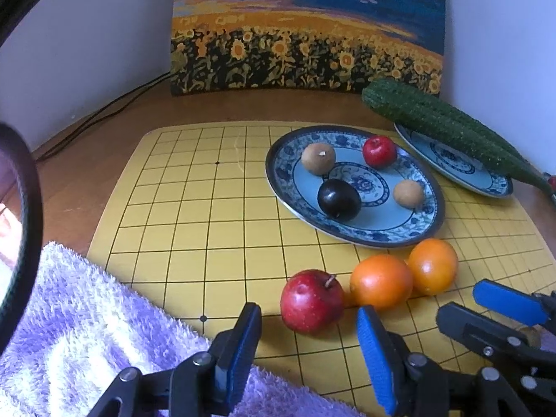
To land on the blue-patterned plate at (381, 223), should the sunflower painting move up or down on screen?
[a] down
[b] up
[a]
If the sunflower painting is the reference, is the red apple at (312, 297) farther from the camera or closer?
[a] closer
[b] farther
[a]
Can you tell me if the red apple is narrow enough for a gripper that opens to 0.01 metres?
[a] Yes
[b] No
[b]
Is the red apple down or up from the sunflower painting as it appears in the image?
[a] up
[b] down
[b]
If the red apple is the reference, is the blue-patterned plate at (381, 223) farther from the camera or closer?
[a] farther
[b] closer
[a]
